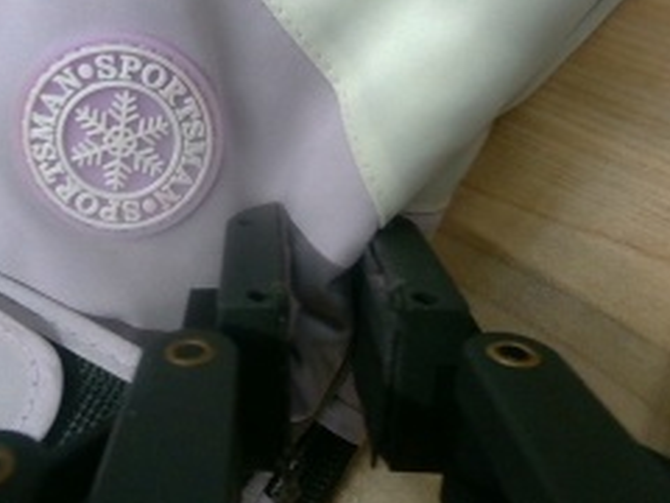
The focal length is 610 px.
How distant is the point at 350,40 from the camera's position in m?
0.092

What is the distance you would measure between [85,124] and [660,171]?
0.105 m

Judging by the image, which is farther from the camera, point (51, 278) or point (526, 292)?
point (526, 292)

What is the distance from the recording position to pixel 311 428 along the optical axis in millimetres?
97

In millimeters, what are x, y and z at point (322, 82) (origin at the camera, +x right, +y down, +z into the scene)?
(-2, -26, 94)

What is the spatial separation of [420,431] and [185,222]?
0.047 metres

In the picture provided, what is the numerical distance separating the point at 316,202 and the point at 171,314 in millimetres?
30

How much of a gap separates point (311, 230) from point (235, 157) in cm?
1.7

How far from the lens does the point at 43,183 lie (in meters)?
0.091

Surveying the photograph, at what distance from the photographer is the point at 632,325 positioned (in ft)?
0.382

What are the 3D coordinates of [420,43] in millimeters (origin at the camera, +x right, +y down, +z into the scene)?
(12, -31, 91)

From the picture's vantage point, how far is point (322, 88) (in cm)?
9.4

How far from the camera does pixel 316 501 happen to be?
96mm

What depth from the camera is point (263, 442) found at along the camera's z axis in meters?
0.078

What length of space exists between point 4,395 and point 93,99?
4.9 cm

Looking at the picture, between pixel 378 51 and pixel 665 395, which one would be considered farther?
pixel 665 395

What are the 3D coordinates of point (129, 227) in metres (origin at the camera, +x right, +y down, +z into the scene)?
(-0.033, -0.004, 0.094)

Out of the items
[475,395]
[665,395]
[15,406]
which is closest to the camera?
[475,395]

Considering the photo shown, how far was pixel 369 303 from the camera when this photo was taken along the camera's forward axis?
88 millimetres

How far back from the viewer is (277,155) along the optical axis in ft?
0.321

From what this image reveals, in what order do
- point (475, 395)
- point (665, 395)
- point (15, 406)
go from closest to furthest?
point (475, 395)
point (15, 406)
point (665, 395)

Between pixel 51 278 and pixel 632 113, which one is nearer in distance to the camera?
pixel 51 278
